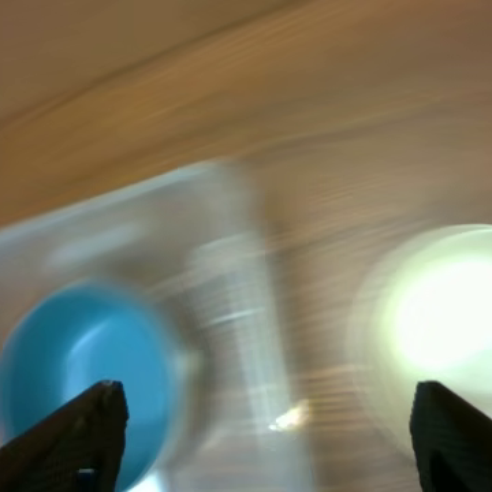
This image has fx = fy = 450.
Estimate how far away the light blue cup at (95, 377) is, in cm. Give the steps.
Real span: about 15.9 cm
Edges: (11, 335), (175, 418)
Span in the image = sqrt((175 - 11)^2 + (418 - 335)^2) = 184 px
Distance = focal length * real span / span in the image = 450 * 15.9 / 184 = 38.9 cm
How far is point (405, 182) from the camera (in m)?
0.392
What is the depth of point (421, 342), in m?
0.360
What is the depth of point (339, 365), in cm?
37.5
